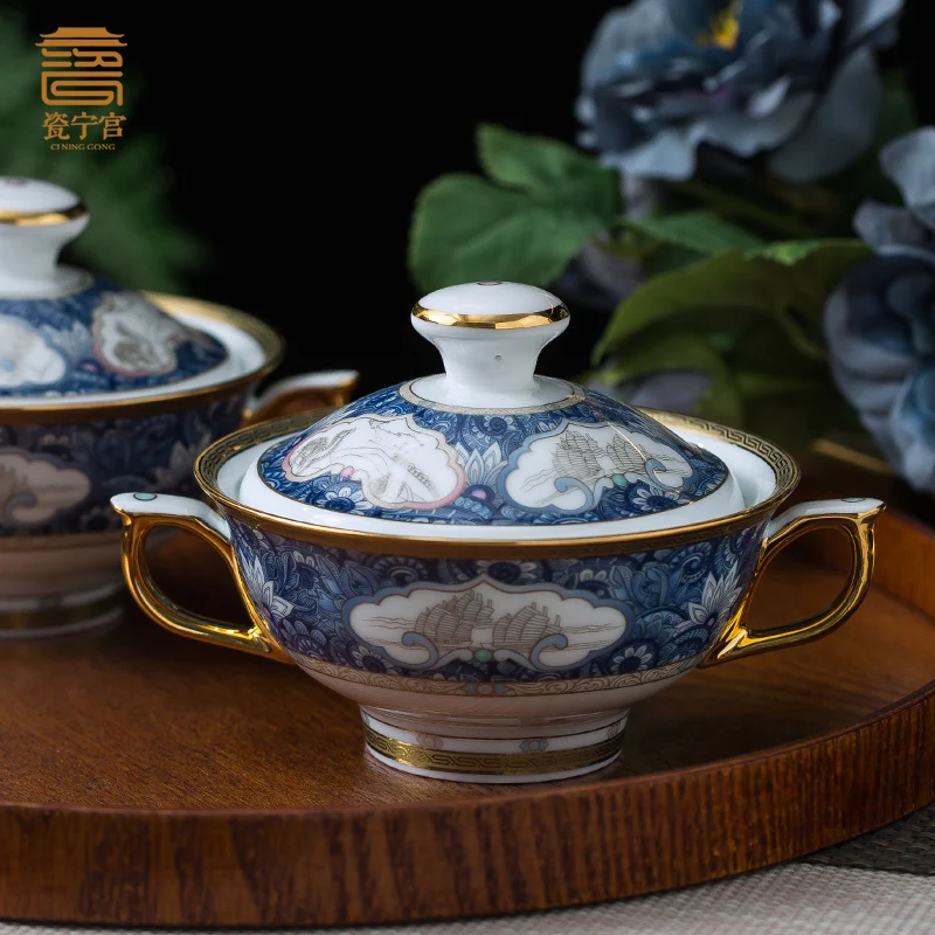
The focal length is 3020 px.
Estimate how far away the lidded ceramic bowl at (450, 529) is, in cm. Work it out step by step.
Edges: (113, 500), (879, 510)
Physical span ≈ 14.8 cm
Span in pixels = sqrt((879 - 113)^2 + (510 - 500)^2) = 766 px
Distance = focal length * physical span / span in pixels = 3020 * 14.8 / 766 = 58.3 cm
